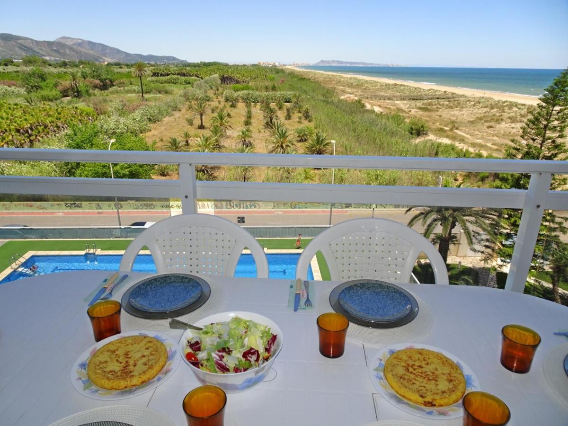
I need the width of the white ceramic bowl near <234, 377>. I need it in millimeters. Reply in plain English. To fit around the white ceramic bowl near <234, 377>, the fingers should spread 224 mm.
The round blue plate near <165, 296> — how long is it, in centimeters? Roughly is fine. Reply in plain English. In the real world, the longest dimension of the round blue plate near <165, 296> is about 28 cm.
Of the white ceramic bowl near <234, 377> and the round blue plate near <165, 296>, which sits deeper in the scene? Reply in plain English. Of the white ceramic bowl near <234, 377> and the round blue plate near <165, 296>, the one with the larger depth is the round blue plate.
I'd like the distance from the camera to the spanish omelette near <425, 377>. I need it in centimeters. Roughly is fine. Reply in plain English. Relative to the camera, the spanish omelette near <425, 377> sits at a depth of 111 cm.
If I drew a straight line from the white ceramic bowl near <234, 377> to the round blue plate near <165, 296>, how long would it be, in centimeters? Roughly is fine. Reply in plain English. The 3D distance between the white ceramic bowl near <234, 377> and the round blue plate near <165, 296> comes to 50 cm.
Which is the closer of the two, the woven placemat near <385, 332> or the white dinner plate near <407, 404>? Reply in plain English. Of the woven placemat near <385, 332> and the white dinner plate near <407, 404>, the one in front from the camera's view is the white dinner plate.
